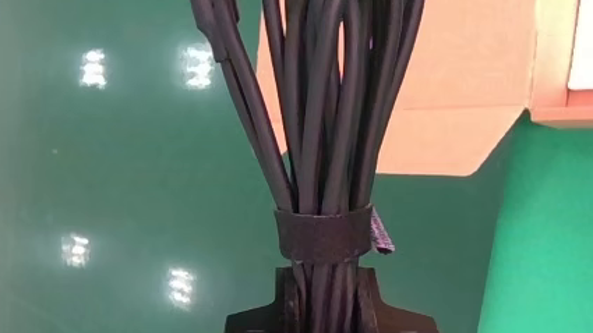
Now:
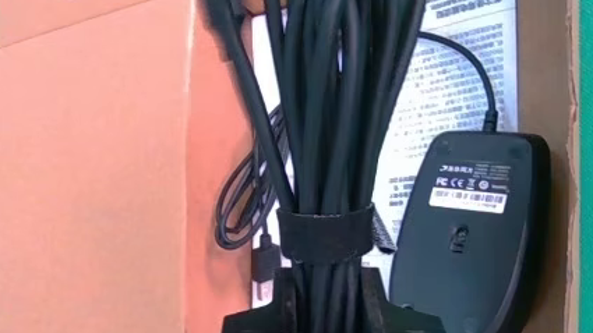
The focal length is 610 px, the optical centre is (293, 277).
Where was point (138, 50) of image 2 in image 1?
out of view
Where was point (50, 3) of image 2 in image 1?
out of view
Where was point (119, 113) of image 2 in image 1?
out of view
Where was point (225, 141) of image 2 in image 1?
out of view
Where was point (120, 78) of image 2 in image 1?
out of view
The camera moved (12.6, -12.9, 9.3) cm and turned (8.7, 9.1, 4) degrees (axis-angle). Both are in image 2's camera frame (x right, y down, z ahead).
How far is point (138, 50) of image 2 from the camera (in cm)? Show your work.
Match in image 1: out of view, so can't triangulate
Estimated depth ~ 31.5 cm
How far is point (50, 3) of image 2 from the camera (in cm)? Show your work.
Match in image 1: out of view, so can't triangulate
Estimated depth ~ 35.3 cm
